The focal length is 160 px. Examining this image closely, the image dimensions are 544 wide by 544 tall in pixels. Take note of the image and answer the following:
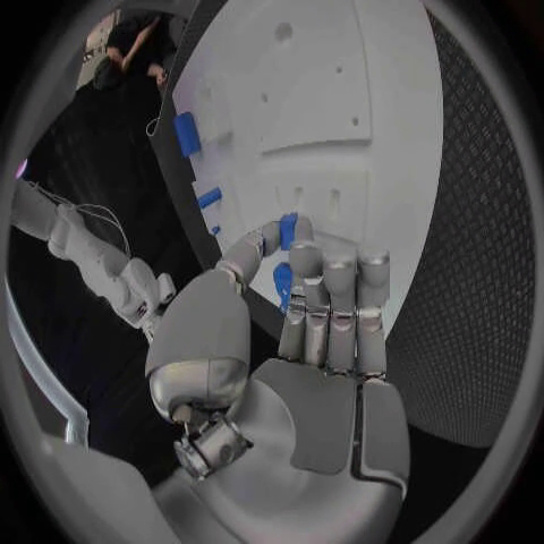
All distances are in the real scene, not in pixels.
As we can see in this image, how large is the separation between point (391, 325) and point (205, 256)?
562 millimetres

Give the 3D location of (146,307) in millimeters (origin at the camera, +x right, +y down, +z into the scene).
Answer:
(-277, 62, 264)

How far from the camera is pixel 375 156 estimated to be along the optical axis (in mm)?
85

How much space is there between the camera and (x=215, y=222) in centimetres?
29.0

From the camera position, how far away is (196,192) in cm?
28.5

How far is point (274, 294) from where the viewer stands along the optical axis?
29.6cm

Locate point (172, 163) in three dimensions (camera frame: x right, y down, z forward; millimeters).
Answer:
(-300, -256, 356)

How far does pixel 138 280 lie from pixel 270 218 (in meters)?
0.286

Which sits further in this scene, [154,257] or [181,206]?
[154,257]

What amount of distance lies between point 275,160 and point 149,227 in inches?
28.75

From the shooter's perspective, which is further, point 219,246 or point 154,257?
point 154,257

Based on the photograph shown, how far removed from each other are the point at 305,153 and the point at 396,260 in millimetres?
109

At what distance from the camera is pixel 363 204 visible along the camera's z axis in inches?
4.10

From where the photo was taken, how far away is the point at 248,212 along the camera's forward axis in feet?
0.708

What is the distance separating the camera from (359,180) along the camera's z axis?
0.097 meters

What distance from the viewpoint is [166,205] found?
563 mm

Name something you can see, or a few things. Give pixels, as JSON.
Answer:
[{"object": "peg", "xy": [287, 230]}, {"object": "board", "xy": [340, 102]}]

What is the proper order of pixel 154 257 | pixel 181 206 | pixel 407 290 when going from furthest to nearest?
pixel 154 257 → pixel 181 206 → pixel 407 290
